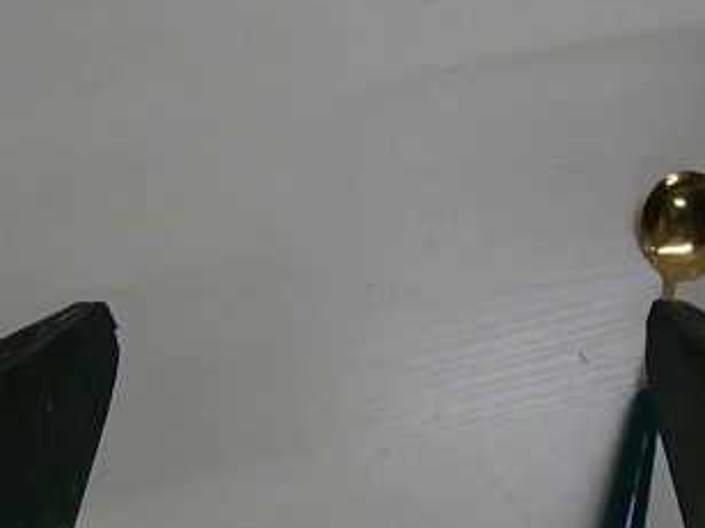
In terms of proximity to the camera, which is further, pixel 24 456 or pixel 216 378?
pixel 216 378

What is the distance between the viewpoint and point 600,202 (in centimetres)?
39.3

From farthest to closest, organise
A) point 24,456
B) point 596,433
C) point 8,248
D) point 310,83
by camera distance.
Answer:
1. point 310,83
2. point 8,248
3. point 596,433
4. point 24,456

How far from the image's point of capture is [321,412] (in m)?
0.358

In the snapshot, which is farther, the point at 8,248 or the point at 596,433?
the point at 8,248

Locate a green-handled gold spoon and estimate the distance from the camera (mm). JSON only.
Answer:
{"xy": [630, 488], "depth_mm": 337}

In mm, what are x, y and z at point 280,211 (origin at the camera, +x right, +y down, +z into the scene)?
(-31, -23, 391)

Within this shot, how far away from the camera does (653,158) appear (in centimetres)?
40.1

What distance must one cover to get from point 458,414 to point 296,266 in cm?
9.2

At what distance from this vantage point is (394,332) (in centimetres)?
37.1

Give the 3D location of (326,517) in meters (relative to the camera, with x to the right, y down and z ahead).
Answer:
(-0.010, 0.096, 0.344)

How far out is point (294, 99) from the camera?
41.2 cm

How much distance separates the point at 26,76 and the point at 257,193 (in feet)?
0.405

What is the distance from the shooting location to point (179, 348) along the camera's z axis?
36.8 centimetres

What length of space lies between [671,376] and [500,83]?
300 millimetres

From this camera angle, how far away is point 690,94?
1.359 feet

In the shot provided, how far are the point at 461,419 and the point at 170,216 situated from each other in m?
0.150

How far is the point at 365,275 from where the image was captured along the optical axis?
380 millimetres
